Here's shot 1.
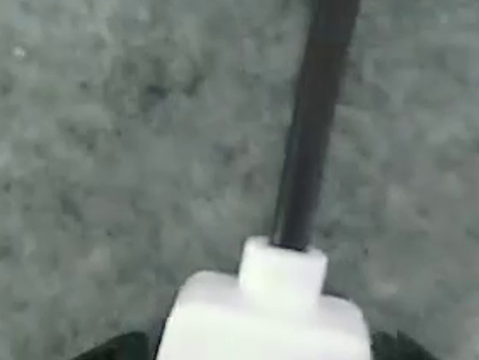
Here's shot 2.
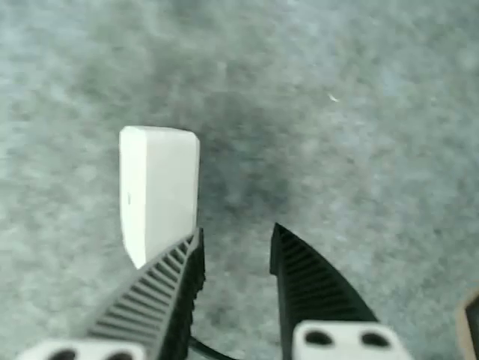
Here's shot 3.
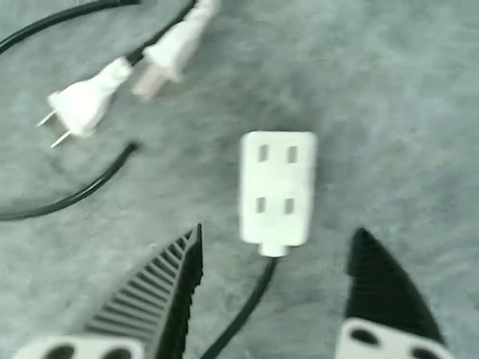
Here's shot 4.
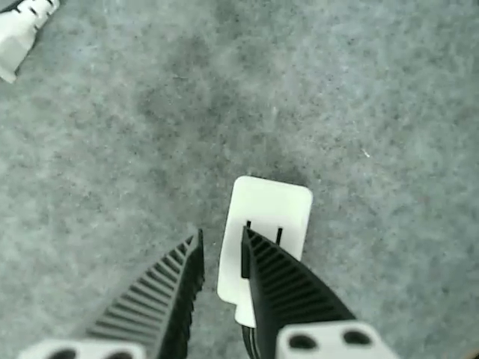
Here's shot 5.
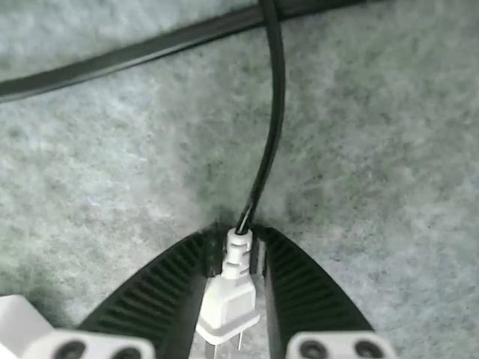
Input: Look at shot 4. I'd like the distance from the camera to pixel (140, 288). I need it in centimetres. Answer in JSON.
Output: {"answer_cm": 9.2}
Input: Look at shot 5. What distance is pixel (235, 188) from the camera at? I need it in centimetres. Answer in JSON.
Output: {"answer_cm": 13.5}
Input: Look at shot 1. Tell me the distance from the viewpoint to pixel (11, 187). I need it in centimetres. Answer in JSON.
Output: {"answer_cm": 13.2}
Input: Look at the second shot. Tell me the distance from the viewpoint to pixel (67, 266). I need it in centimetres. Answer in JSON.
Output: {"answer_cm": 15.7}
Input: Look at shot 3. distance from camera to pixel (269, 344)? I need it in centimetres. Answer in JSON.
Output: {"answer_cm": 15.6}
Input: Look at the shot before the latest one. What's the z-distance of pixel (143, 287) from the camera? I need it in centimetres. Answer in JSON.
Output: {"answer_cm": 9.2}
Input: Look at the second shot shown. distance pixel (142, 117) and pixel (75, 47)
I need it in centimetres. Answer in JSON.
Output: {"answer_cm": 3.7}
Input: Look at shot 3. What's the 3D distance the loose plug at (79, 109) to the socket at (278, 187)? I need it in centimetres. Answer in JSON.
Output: {"answer_cm": 9.0}
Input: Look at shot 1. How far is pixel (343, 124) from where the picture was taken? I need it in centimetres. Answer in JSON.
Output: {"answer_cm": 13.5}
